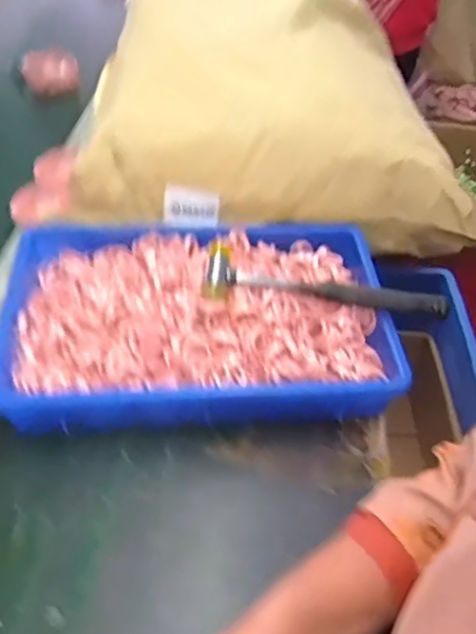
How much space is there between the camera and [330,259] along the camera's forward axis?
630 mm

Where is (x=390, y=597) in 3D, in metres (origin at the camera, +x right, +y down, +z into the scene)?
(0.091, 0.166, 0.318)

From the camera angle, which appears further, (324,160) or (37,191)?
(37,191)

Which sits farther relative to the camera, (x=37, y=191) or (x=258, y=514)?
(x=37, y=191)

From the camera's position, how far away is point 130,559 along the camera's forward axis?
17.17 inches

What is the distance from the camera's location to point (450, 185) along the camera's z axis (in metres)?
0.665

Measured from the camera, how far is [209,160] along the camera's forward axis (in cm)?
65.2

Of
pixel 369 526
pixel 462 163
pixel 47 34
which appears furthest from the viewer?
pixel 47 34

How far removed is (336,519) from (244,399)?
0.130 m

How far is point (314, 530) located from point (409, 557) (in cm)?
14.6

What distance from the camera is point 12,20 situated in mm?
1917

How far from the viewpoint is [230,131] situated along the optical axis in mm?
637

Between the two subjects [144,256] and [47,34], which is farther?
[47,34]

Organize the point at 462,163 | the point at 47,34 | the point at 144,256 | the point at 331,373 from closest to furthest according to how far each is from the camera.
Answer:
1. the point at 331,373
2. the point at 144,256
3. the point at 462,163
4. the point at 47,34

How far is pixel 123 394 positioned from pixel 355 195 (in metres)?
0.362

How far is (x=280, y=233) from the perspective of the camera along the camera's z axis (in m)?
0.648

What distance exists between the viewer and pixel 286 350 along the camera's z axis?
20.45 inches

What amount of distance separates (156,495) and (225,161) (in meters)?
0.367

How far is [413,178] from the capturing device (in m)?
0.653

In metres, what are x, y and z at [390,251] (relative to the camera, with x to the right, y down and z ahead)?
(0.186, -0.078, 0.704)

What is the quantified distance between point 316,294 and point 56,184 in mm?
417

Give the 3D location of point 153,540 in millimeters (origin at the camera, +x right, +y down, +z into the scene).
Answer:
(-68, 179, 450)

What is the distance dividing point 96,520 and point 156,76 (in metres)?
0.446
